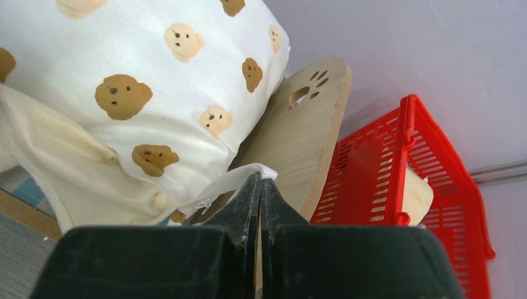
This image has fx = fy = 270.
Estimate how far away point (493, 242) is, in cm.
51.7
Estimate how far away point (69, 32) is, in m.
0.191
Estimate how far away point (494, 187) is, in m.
0.589
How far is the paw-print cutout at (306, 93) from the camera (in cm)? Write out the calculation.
Actual size ≈ 7.0 cm
Edges: (288, 111), (326, 74)
Apparent size = √((326 - 288)² + (111 - 74)²) = 53 px
Depth = focal length · actual size / apparent size = 270 · 7.0 / 53 = 35.7 cm
